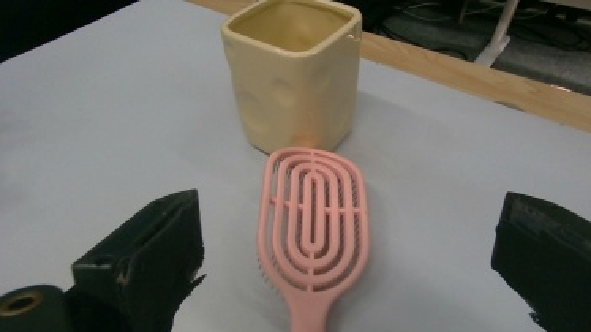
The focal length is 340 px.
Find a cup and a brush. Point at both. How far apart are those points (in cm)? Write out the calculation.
Cup: at (294, 75), depth ≈ 22.3 cm
Brush: at (313, 206), depth ≈ 23.6 cm
Difference in the image plane ≈ 8.7 cm
Depth difference = 23.6 − 22.3 = 1.3 cm
Distance = √(difference in the image plane² + depth difference²) = √(8.7² + 1.3²) = 8.8 cm
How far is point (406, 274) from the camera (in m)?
0.237
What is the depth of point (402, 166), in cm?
30.0
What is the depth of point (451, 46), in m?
1.614
